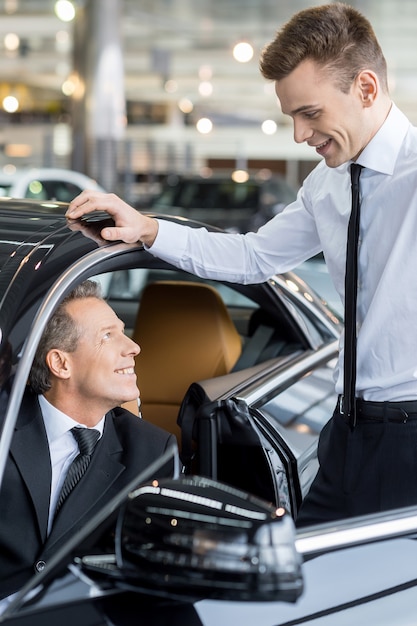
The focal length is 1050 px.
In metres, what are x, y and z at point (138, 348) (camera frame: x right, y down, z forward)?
(-0.16, 0.08, 2.44)

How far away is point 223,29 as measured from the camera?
24828mm

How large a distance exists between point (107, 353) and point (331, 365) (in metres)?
0.91

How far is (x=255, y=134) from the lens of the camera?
1550 inches

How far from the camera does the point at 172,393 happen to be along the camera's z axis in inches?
121

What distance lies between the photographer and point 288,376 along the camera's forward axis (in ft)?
9.52

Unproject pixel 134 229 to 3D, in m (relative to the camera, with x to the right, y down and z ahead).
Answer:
(-0.16, -0.18, 2.33)

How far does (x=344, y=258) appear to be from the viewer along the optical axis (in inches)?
92.2

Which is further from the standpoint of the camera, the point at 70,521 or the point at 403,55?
the point at 403,55

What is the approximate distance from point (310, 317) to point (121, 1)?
1813cm

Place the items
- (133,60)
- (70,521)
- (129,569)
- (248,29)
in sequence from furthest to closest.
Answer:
(133,60) > (248,29) > (70,521) > (129,569)

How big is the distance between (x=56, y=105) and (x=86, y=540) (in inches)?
1830

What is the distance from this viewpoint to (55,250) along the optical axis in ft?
6.68

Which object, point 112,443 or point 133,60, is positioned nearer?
point 112,443

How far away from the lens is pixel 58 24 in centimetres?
2500

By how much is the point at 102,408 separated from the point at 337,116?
822 millimetres

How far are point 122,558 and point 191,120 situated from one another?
44.2 metres

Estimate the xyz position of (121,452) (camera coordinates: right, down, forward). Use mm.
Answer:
(-190, 305, 2307)

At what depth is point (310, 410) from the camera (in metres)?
2.83

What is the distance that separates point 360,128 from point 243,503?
984mm

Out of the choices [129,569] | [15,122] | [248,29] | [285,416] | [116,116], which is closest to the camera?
[129,569]

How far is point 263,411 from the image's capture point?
2684mm

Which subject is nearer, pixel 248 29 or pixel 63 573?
pixel 63 573
